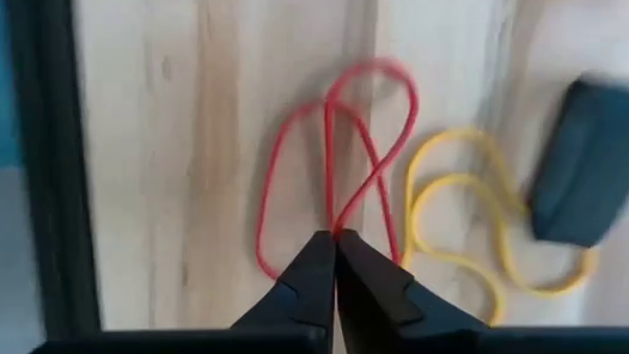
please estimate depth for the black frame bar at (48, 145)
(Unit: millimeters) About 124 millimeters
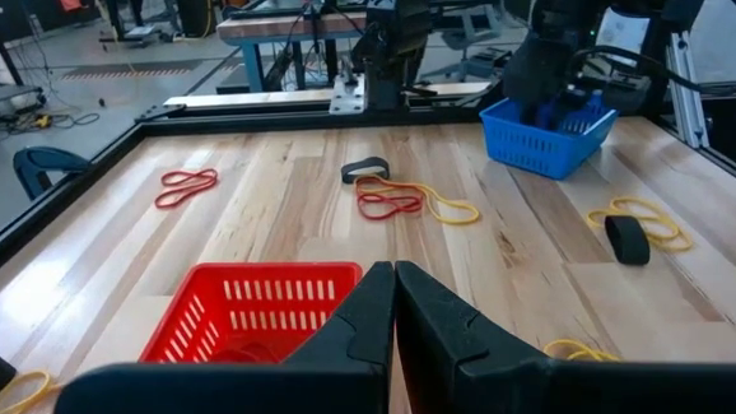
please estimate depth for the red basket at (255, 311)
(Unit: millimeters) About 279 millimeters
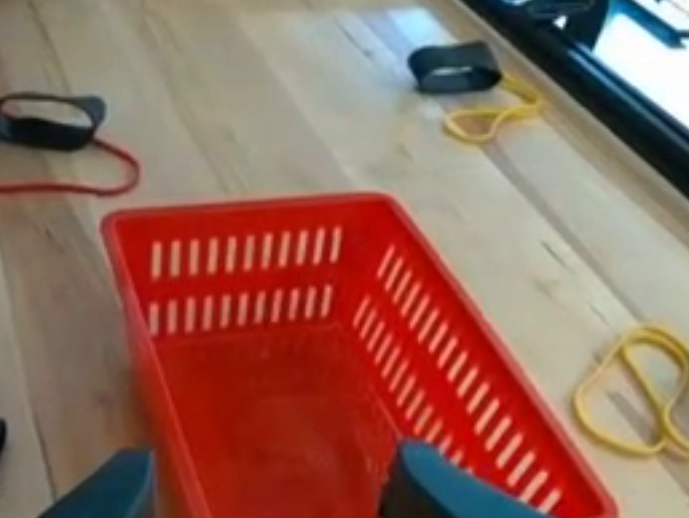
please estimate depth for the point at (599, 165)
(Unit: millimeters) About 518 millimeters
